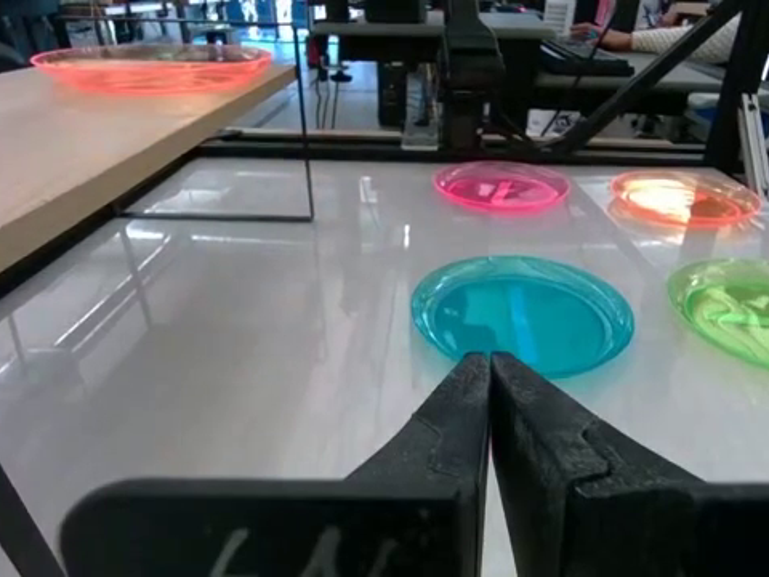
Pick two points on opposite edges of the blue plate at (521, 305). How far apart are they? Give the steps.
True size ≈ 16.5 cm
Edges: (414, 293), (632, 334)
Size in pixels = √((632 − 414)² + (334 − 293)²) = 222 px
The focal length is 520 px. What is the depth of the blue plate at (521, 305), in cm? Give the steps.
Distance from the camera = focal length × true size / size in pixels = 520 × 16.5 / 222 = 38.6 cm
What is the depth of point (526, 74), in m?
1.003
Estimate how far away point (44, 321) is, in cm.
37.5
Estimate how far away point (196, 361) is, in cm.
34.2
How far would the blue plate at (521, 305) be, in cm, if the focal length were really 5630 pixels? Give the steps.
Distance from the camera = focal length × true size / size in pixels = 5630 × 16.5 / 222 = 418.4 cm
